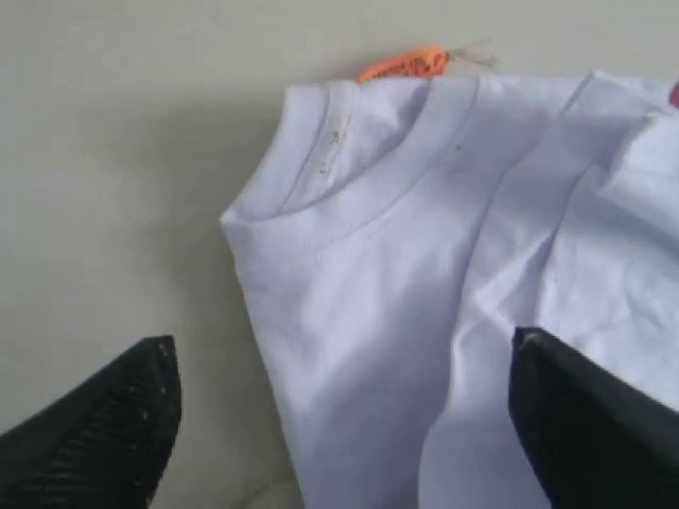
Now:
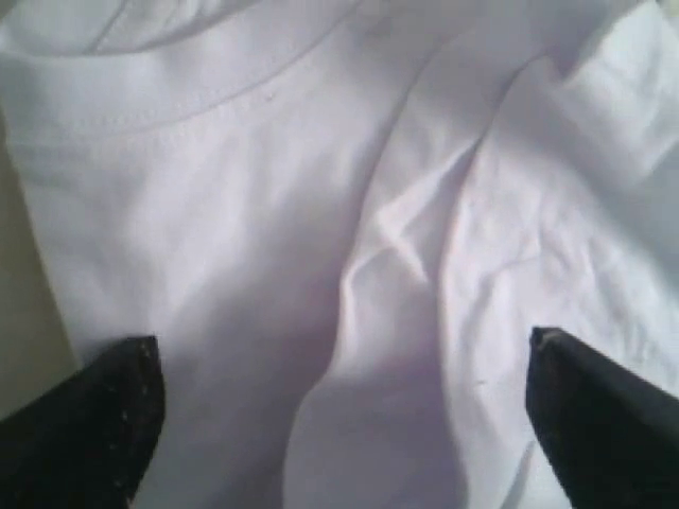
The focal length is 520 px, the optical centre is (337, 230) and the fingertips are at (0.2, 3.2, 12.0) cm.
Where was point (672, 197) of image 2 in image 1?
out of view
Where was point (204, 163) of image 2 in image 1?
[347, 269]
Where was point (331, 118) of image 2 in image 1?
[432, 228]
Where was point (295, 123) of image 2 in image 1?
[407, 235]
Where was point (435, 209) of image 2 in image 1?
[525, 286]
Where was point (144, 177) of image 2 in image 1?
[311, 282]
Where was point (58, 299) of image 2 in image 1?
[264, 362]
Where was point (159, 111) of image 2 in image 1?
[318, 240]
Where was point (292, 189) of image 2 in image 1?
[409, 280]
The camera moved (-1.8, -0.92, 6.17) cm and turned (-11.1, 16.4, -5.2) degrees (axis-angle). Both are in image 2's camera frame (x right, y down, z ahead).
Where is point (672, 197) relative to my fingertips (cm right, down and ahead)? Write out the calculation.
Same point in image 1: out of view, so can't triangulate
Depth ≈ 19.9 cm
Right of the camera ≈ 12.6 cm
Down from the camera ≈ -1.3 cm
From the fingertips = (right, down, depth) - fingertips = (12.6, -1.3, 19.9) - (0.2, 3.2, 12.0) = (12.4, -4.5, 7.9) cm
Is that point where the fingertips would close? no
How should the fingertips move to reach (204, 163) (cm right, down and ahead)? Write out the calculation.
Same point in image 1: (347, 269)
Lens distortion: small
Without the rotation = (347, 269) rotated by (11.1, -16.4, 5.2) degrees = (195, 161)
Disparity in x = 195 - 204 = -9 px, too small to triangulate
Depth ≈ 12.2 cm
Right of the camera = (x - centre x) * depth / focal length = (204 - 337) * 12.2 / 520 = -3.1 cm
Down from the camera = (y - centre y) * depth / focal length = (163 - 230) * 12.2 / 520 = -1.6 cm
From the fingertips = (right, down, depth) - fingertips = (-3.1, -1.6, 12.2) - (0.2, 3.2, 12.0) = (-3.3, -4.8, 0.2) cm
Is that point where the fingertips would close? no
